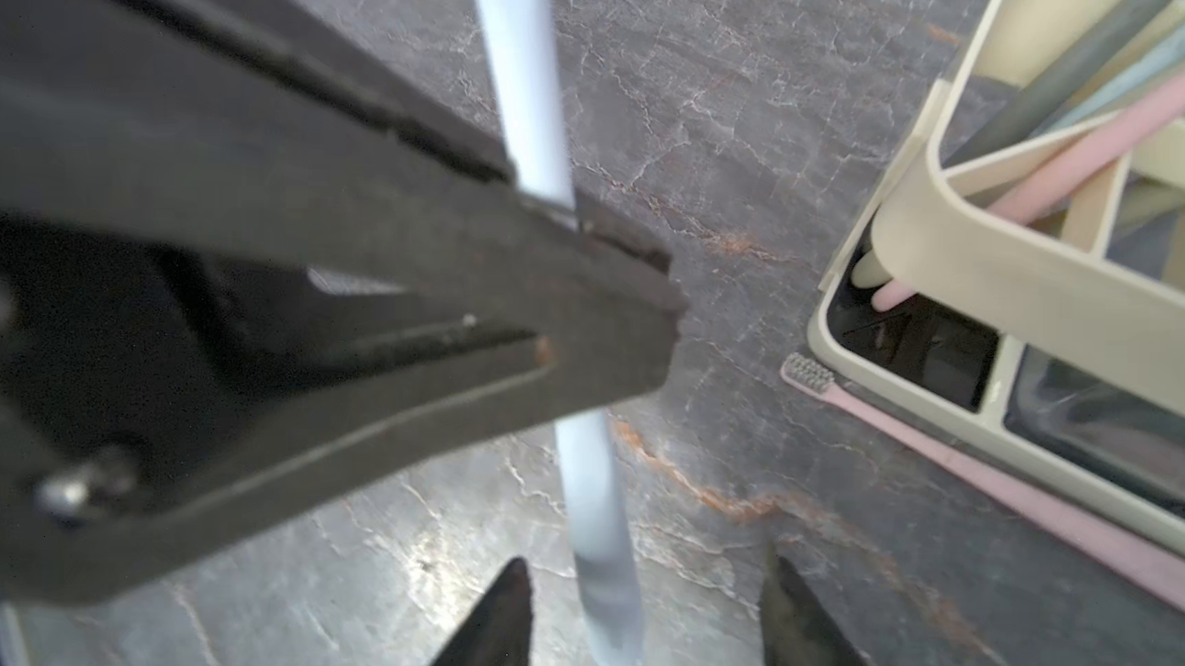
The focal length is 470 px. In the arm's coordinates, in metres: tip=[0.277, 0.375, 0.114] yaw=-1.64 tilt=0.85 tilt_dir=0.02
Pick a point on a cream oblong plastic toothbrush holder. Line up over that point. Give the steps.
Cream oblong plastic toothbrush holder: at (982, 230)
Going straight down, the gripper lands at: (670, 556)
Offset right in the image ≈ 0.075 m
Offset up in the image ≈ 0.067 m
Image right, in the arm's axes = (cos(yaw), sin(yaw)) = (cos(-1.64), sin(-1.64)) = (-0.069, -0.998)
Image up, in the arm's axes = (-sin(yaw), cos(yaw)) = (0.998, -0.069)
Move = offset right × image right + offset up × image up = 0.075 × (-0.069, -0.998) + 0.067 × (0.998, -0.069) = (0.062, -0.079) m
Goal = tip + move = (0.277, 0.375) + (0.062, -0.079) = (0.339, 0.296) m
Distance to move = √(0.062² + (-0.079)²) = 0.100 m
Lined up before the move (within 0.02 m)? 0.100 ≥ 0.02, so no
